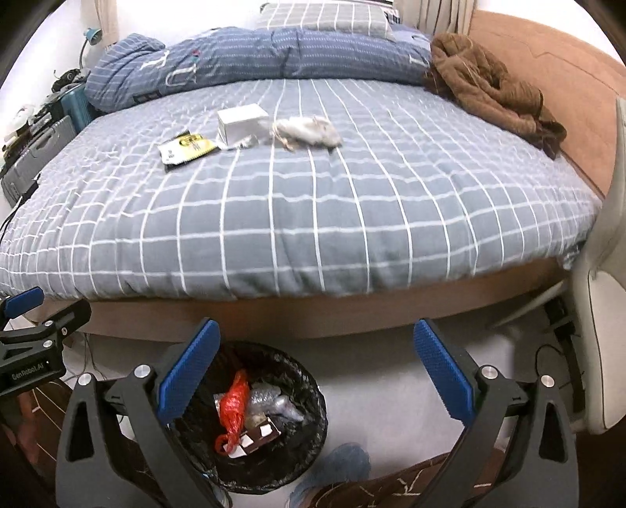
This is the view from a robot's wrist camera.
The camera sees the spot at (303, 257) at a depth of 23 cm.
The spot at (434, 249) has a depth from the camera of 24 cm.
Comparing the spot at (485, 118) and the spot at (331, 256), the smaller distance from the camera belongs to the spot at (331, 256).
